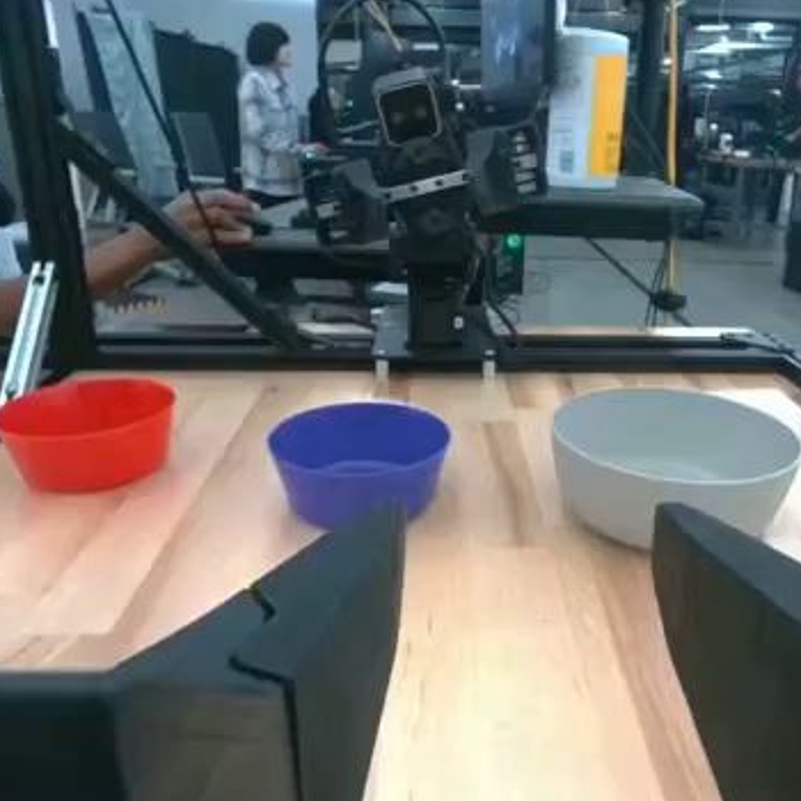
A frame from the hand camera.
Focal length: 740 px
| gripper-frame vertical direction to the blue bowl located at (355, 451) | down |
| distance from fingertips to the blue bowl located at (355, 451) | 44.8 centimeters |
